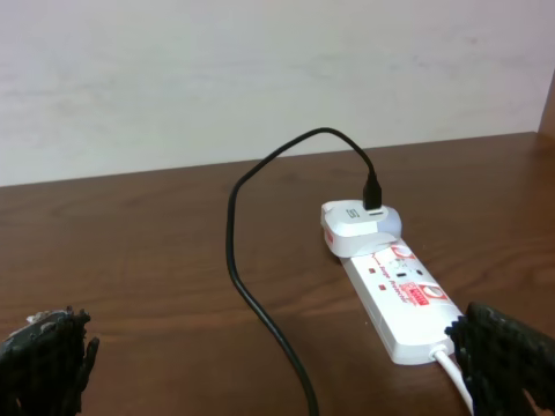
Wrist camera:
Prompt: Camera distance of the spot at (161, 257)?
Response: I'd estimate 41.0 centimeters.

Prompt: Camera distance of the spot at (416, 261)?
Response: I'd estimate 35.6 centimeters.

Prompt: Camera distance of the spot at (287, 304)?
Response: I'd estimate 34.1 centimeters.

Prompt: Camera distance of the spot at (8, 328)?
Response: I'd estimate 32.6 centimeters.

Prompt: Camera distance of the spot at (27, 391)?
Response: I'd estimate 6.8 centimeters.

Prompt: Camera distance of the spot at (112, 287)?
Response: I'd estimate 37.0 centimeters.

